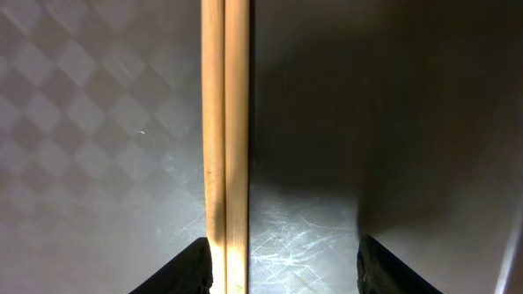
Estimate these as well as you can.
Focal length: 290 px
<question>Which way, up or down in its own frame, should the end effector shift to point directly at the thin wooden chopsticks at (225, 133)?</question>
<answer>The gripper should go up.</answer>
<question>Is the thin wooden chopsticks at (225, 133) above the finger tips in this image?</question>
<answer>Yes.</answer>
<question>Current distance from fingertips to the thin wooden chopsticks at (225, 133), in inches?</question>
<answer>Distance is 1.8 in.</answer>
